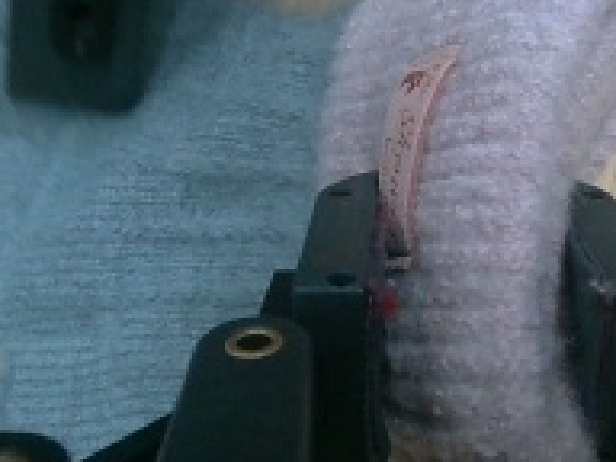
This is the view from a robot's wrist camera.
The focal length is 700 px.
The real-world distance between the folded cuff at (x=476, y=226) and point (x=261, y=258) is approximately 5.3 centimetres.
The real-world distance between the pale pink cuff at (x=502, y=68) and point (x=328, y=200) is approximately 3.0 centimetres.
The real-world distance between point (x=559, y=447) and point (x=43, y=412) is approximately 9.1 centimetres.
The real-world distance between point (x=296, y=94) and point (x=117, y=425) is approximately 7.1 centimetres.
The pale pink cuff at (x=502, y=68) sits 9.2 centimetres from the camera.
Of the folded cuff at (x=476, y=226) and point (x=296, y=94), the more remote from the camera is point (x=296, y=94).
